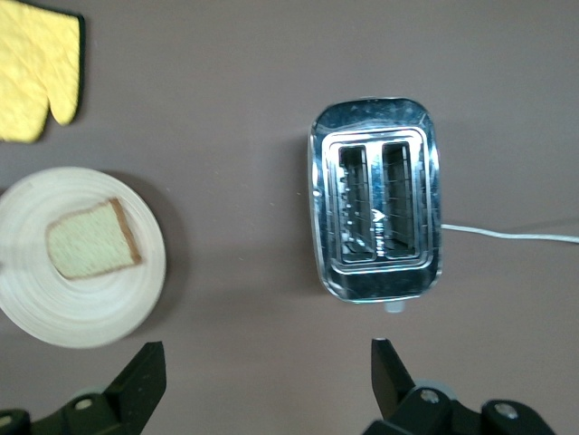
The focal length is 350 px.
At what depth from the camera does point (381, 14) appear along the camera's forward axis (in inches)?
22.72

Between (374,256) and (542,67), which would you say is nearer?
(374,256)

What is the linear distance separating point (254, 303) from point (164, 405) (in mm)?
256

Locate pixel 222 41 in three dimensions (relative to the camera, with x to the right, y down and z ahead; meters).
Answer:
(-0.117, -0.299, 0.586)

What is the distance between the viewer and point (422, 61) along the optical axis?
1.904ft

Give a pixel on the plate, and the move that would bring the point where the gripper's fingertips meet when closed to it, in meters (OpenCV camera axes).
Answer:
[81,323], offset (-0.350, 0.119, 0.433)

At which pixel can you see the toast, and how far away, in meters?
(90,240), 0.600 meters

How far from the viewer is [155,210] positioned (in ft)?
2.002

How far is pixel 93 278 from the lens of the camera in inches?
23.84

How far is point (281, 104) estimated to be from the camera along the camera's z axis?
1.939 feet

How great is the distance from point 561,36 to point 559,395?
613 millimetres

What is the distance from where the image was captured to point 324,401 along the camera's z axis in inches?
24.60

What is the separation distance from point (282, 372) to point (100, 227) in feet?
1.329

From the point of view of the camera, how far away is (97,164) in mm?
607

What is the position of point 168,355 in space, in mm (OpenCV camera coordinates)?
(-222, 246, 627)

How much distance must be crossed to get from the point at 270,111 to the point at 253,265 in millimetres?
264

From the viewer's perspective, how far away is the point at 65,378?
63.6 centimetres

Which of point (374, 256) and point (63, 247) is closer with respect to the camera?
point (374, 256)
